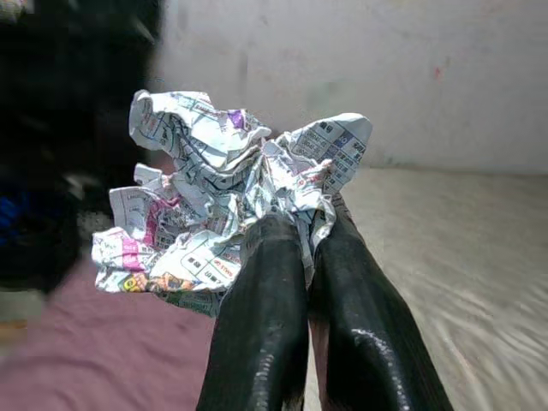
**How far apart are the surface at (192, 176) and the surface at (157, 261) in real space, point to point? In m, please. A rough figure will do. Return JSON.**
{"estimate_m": 0.03}

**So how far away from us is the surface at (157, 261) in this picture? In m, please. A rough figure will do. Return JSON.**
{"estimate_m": 0.12}

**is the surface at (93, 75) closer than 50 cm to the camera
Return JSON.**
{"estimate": false}

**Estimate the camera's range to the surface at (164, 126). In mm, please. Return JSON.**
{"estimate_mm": 130}

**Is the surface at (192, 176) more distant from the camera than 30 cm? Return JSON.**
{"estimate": false}

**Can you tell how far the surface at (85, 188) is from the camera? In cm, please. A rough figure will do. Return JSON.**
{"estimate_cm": 103}

